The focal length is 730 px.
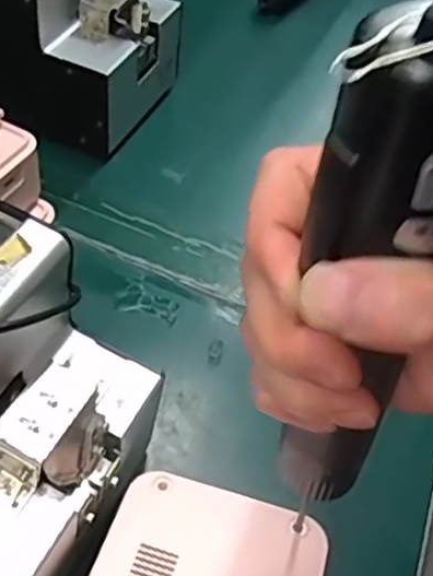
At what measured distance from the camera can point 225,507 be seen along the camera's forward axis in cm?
35.6

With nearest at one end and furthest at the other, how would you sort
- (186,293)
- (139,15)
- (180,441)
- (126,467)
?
1. (126,467)
2. (180,441)
3. (186,293)
4. (139,15)

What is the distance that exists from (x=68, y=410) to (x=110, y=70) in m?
0.286

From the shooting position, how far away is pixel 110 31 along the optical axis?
533 millimetres

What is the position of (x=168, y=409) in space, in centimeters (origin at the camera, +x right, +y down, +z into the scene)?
(-2.8, 7.2, 44.0)

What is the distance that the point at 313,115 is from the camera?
65.6 cm

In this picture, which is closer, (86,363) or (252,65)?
(86,363)

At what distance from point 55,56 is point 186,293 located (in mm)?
196

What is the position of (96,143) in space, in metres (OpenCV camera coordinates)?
(-0.092, -0.111, 0.551)

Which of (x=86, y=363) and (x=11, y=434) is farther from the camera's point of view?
(x=86, y=363)

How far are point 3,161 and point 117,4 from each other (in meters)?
0.175

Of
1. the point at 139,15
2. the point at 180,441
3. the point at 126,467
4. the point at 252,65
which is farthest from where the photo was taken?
the point at 252,65

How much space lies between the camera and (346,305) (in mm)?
181

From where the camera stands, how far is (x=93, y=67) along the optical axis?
1.675 ft

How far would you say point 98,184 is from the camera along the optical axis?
547mm

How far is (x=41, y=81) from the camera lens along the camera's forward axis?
532mm

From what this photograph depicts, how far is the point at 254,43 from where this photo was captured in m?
0.730

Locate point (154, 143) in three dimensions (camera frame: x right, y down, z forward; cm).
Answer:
(-5.1, -11.9, 59.2)

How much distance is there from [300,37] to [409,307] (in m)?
0.633

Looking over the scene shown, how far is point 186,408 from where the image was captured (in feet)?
1.449

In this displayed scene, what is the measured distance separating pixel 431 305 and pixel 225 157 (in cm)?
45.2

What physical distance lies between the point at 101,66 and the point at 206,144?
0.436 feet

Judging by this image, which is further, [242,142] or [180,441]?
[242,142]
